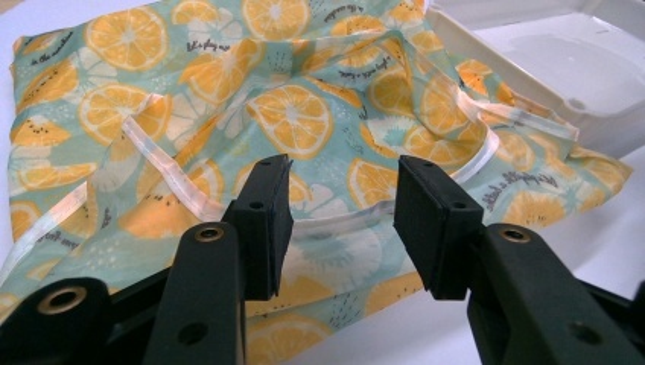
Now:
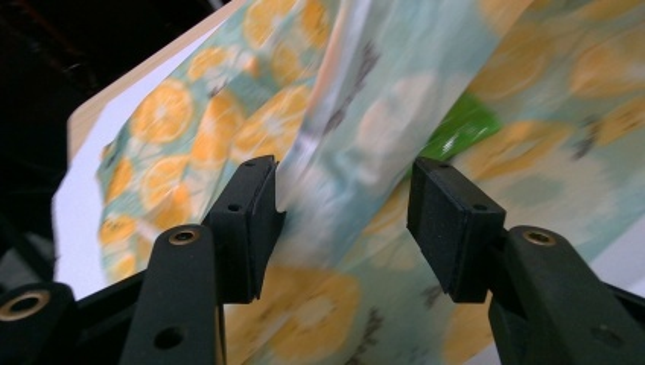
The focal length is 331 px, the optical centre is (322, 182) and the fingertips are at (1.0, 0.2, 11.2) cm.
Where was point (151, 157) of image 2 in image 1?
[103, 77]
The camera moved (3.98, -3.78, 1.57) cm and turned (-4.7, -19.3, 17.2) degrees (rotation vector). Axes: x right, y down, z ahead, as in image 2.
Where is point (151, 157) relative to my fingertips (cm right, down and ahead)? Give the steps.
Same point in image 1: (103, 77)
Lens distortion: small
Without the rotation = (103, 77) rotated by (4.7, 19.3, -17.2) degrees = (213, 111)
Shift in x = 213 - 151 = 62 px
Pixels from centre = 213 - 322 = -109 px
Depth = (focal length * move right - pixels from centre * move ahead) / shift = (331 * 3.98 - (-109) * 1.57) / 62 = (1317.38 - (-171.13)) / 62 = 1488.51 / 62 = 24.0 cm
Right of the camera = (x - centre x) * depth / focal length = (151 - 322) * 24.0 / 331 = -12.4 cm
Down from the camera = (y - centre y) * depth / focal length = (157 - 182) * 24.0 / 331 = -1.8 cm
Offset = (right, down, depth) - fingertips = (-12.4, -1.8, 24.0) - (1.0, 0.2, 11.2) = (-13.4, -2.0, 12.8) cm
Between the fingers? no
